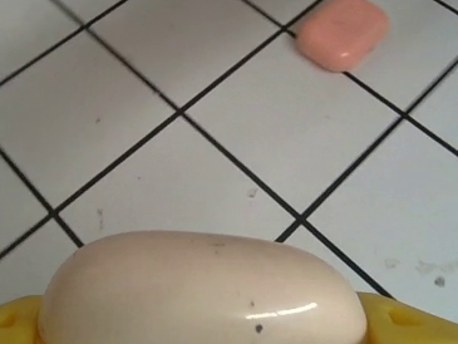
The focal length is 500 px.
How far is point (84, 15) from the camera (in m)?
0.359
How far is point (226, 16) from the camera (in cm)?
35.5
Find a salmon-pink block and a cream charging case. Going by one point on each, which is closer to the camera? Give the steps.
Salmon-pink block: pixel (343, 29), depth ≈ 32.0 cm
Cream charging case: pixel (205, 311), depth ≈ 6.9 cm
Compare the depths: 6.9 < 32.0
Closer: cream charging case
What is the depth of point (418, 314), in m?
0.080
